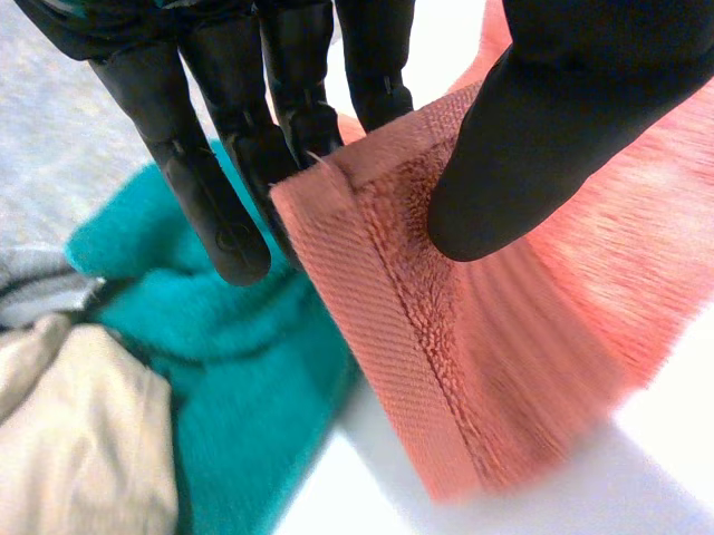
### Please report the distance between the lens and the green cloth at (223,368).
around 0.246 m

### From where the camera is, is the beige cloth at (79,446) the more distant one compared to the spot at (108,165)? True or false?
false

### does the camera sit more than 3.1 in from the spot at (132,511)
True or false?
true

